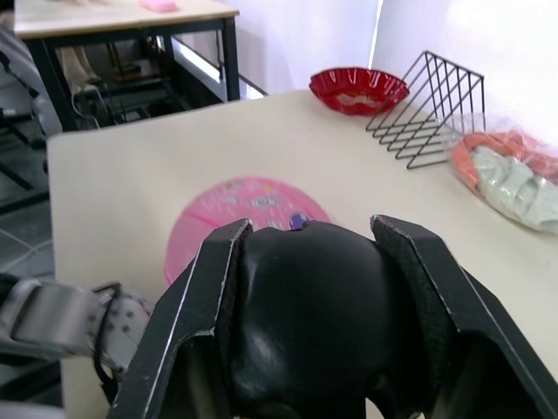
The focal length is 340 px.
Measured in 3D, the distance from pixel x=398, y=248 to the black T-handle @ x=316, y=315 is 0.027 m.
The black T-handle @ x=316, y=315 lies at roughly 0.064 m from the camera.
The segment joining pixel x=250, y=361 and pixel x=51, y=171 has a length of 0.687 m.
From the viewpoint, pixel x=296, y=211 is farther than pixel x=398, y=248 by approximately 0.225 m.
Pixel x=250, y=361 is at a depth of 0.062 m.
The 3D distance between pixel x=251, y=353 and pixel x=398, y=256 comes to 0.039 m.
